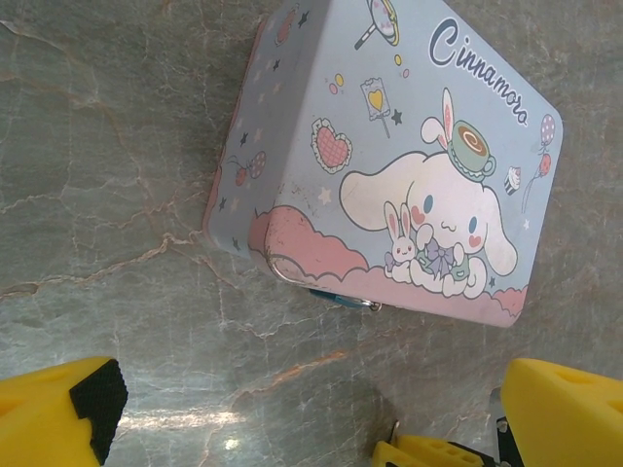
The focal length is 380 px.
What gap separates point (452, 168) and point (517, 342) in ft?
0.902

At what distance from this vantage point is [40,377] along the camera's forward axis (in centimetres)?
7.8

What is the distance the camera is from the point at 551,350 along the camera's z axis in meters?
0.409

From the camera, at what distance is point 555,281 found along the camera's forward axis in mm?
399

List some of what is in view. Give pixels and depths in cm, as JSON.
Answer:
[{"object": "pastel-blue tin", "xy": [389, 155], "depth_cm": 15.1}]

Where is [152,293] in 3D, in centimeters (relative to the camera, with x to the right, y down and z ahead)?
(-7.2, 2.8, 17.9)

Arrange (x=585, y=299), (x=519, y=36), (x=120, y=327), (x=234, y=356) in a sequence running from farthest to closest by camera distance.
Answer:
(x=585, y=299), (x=519, y=36), (x=234, y=356), (x=120, y=327)

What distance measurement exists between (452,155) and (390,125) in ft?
0.131

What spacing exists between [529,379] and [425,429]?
0.256 metres

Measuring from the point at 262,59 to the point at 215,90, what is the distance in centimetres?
2.8

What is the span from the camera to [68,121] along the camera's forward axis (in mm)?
154

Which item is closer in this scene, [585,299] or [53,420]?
[53,420]

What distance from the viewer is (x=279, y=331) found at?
21.9cm

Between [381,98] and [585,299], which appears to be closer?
[381,98]

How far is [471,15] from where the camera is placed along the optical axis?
0.935 ft

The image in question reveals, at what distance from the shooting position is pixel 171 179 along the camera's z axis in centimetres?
17.9

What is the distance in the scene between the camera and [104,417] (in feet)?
0.283

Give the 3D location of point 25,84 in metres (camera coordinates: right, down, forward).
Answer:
(-0.108, -0.058, 0.146)
